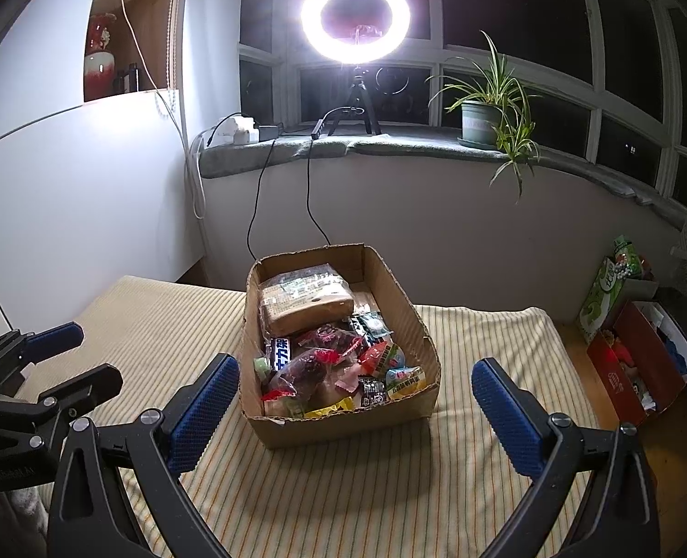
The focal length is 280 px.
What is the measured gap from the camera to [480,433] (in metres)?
0.219

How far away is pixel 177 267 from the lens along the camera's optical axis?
27.76 inches

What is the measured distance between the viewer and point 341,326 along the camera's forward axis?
0.335m

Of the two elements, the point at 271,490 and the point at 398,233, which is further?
the point at 398,233

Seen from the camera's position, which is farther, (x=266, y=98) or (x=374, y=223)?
(x=266, y=98)

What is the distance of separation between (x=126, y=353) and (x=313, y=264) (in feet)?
1.040

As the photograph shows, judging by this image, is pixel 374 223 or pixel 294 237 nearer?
pixel 374 223

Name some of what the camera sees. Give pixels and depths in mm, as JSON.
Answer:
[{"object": "striped bed cover", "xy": [351, 493], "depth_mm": 185}, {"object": "cardboard box", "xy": [351, 428], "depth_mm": 210}]

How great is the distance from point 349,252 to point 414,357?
0.635ft

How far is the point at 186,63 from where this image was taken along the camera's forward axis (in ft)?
1.699

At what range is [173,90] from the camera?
525 millimetres

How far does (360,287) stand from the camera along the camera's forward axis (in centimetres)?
42.3

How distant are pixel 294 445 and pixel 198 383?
0.594 feet

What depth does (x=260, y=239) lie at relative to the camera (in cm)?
73.3

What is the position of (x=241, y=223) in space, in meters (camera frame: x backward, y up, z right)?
(-0.718, 0.149, -0.275)

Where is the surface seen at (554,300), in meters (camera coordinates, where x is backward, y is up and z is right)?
(-0.644, -0.063, 0.604)

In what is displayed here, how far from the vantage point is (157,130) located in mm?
527

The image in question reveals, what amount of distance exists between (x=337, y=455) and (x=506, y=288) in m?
0.638
